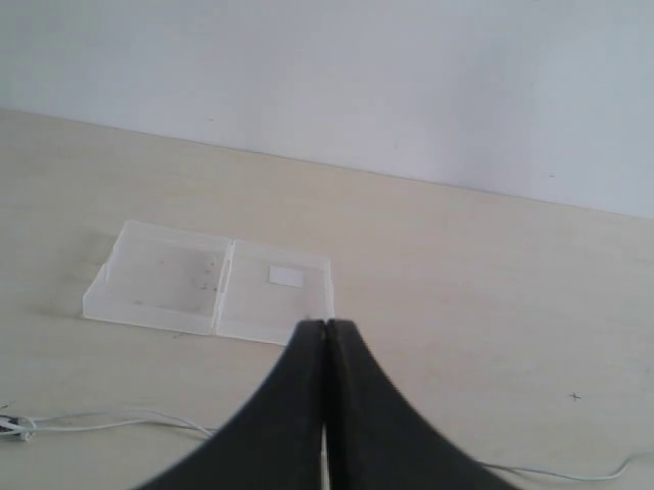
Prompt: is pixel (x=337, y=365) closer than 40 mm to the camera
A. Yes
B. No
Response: B

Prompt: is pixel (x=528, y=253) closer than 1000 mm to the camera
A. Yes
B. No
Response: A

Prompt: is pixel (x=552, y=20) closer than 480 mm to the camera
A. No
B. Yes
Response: A

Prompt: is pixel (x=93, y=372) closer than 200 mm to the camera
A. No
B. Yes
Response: A

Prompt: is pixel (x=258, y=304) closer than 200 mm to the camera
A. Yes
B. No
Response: B

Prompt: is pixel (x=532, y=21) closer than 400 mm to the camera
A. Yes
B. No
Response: B

